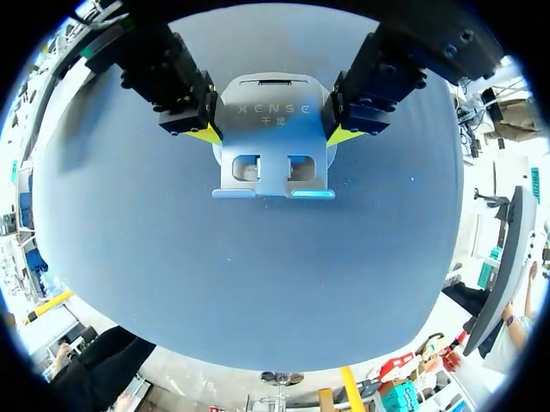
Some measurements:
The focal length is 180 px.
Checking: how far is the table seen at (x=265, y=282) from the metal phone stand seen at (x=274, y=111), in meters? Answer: I'd say 0.134 m.
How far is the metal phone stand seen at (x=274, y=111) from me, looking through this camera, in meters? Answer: The metal phone stand seen at (x=274, y=111) sits about 0.093 m away.
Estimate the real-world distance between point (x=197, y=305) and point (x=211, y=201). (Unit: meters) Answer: That's roughly 0.110 m.
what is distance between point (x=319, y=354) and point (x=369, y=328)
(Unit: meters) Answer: Roughly 0.065 m in a straight line.
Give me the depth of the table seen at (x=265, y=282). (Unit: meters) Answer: It's 0.150 m away.
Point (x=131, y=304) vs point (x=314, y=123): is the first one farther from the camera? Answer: Yes.
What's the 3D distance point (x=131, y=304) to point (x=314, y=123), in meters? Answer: About 0.287 m, straight-line.
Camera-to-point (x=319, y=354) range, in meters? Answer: 0.160 m, roughly.
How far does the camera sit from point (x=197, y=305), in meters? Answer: I'd say 0.157 m.
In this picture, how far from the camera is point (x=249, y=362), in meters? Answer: The depth is 0.165 m.
